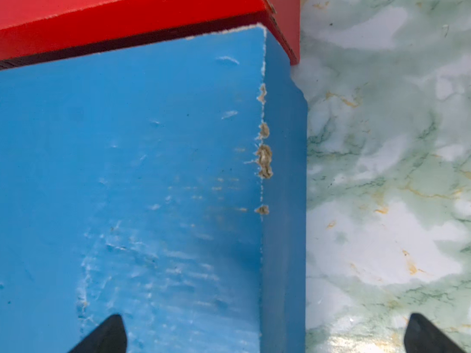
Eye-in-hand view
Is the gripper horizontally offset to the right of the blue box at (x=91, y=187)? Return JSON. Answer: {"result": true}
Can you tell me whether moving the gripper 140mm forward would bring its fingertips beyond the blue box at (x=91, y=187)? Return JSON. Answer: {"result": true}
